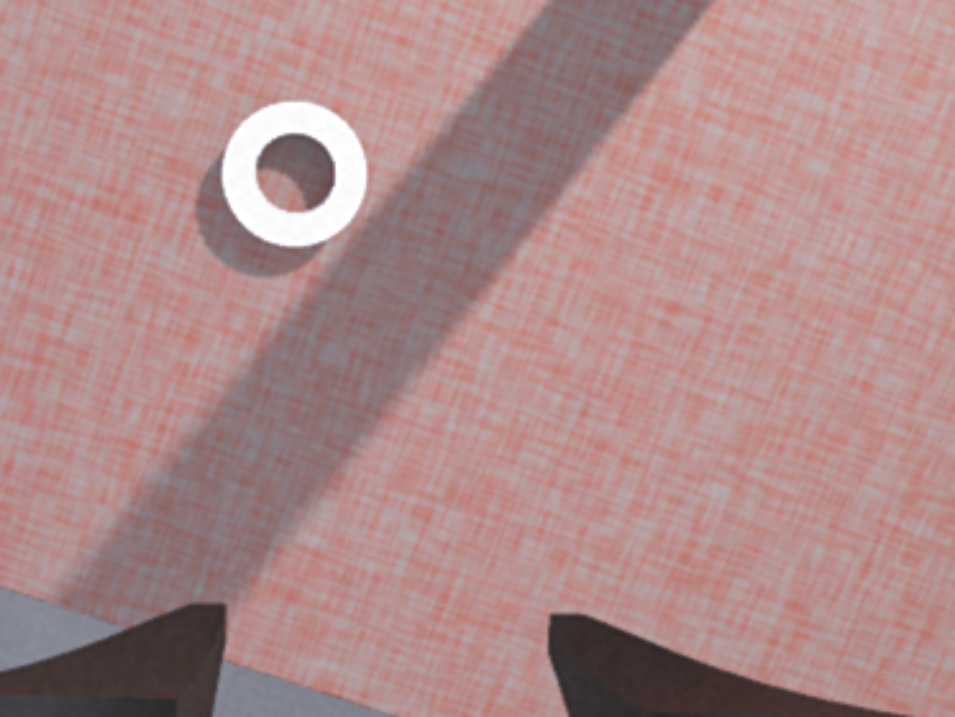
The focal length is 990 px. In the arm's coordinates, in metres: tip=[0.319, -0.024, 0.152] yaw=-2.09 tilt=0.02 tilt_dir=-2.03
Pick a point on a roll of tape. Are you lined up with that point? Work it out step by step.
Roll of tape: pixel (267, 211)
Going straight down, the gripper lands at: (346, 330)
Offset right in the image: about -0.033 m
Offset up in the image: about 0.049 m
Image right, in the arm's axes = (cos(yaw), sin(yaw)) = (cos(-2.09), sin(-2.09)) = (-0.496, -0.868)
Image up, in the arm's axes = (-sin(yaw), cos(yaw)) = (0.868, -0.496)
Move = offset right * image right + offset up * image up = -0.033 * (-0.496, -0.868) + 0.049 * (0.868, -0.496) = (0.059, 0.004) m
Goal = tip + move = (0.319, -0.024) + (0.059, 0.004) = (0.378, -0.020) m
Distance to move = sqrt(0.059^2 + 0.004^2) = 0.059 m
Lined up (within 0.02 m)? 0.059 >= 0.02, so no
